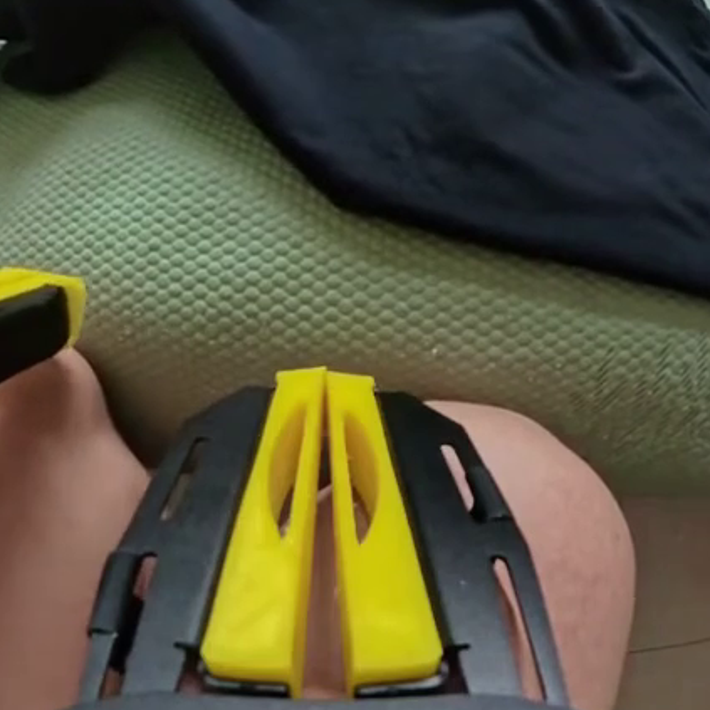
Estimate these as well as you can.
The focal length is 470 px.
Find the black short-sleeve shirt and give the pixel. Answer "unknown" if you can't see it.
<469, 64>
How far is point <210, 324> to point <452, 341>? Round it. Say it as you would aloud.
Four inches.
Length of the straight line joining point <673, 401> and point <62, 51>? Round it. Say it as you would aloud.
Fifteen inches.
